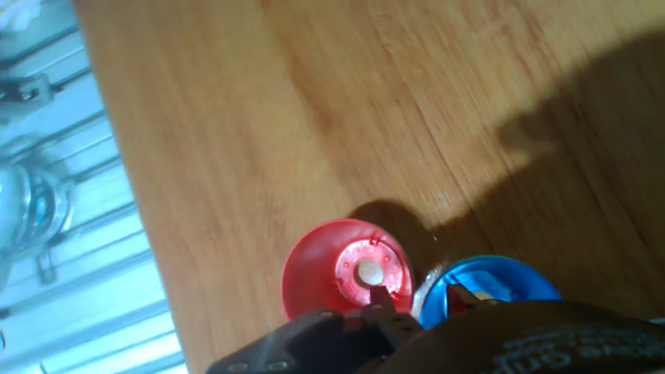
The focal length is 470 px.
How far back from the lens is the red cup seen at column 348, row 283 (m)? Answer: ~0.351 meters
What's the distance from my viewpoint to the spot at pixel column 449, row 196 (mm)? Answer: ~355 millimeters
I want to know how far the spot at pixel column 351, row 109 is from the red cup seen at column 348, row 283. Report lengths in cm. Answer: ~13.6 centimeters
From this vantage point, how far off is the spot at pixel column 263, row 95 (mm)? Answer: ~392 millimeters
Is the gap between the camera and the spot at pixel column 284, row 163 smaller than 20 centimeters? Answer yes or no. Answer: no
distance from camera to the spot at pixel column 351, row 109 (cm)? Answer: ~37.6 centimeters
